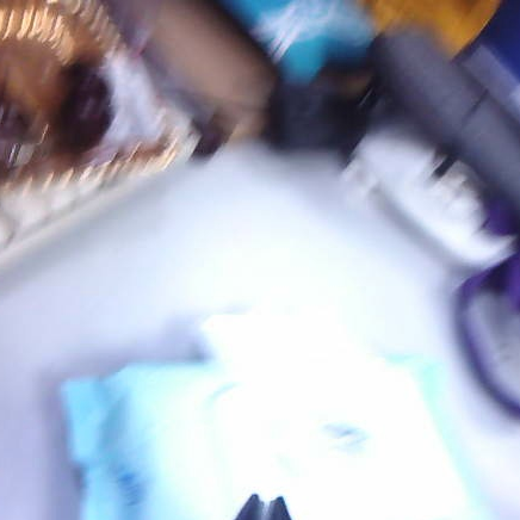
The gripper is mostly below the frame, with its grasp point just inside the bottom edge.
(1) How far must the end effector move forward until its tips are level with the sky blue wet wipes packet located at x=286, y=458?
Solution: Looks like 108 mm.
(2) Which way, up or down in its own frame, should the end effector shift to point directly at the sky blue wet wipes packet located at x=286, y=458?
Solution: You'd move down.
